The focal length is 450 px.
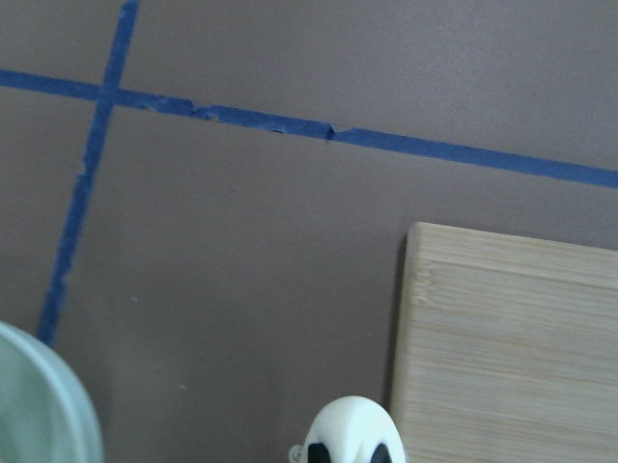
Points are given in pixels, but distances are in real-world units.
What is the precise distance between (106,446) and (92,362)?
0.04m

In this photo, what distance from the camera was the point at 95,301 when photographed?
234 mm

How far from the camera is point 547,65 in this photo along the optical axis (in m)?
0.26

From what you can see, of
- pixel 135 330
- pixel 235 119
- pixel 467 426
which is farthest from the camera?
pixel 235 119

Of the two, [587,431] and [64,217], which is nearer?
[587,431]

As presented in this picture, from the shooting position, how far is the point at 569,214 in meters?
0.24

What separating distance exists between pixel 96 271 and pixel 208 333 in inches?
2.70

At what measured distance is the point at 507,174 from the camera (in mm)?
247

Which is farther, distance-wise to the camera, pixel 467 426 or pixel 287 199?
pixel 287 199

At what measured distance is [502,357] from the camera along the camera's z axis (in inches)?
8.56

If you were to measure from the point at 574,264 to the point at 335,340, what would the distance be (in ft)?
0.42

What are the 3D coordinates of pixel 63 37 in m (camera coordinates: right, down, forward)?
(-0.145, -0.113, 0.261)

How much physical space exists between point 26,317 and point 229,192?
12.4 centimetres

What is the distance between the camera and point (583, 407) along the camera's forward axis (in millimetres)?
214

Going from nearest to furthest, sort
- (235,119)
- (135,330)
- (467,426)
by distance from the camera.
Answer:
(467,426) < (135,330) < (235,119)

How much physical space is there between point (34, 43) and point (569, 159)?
1.030 ft

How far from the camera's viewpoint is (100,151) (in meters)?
0.25

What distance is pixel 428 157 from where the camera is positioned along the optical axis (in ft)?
0.81

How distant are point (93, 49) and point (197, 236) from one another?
0.422 ft

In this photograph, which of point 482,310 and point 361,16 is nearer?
point 482,310

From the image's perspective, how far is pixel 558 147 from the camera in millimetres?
250

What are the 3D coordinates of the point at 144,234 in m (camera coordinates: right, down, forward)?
(-0.089, 0.003, 0.241)

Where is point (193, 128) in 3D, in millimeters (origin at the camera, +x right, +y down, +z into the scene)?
(-66, -57, 251)
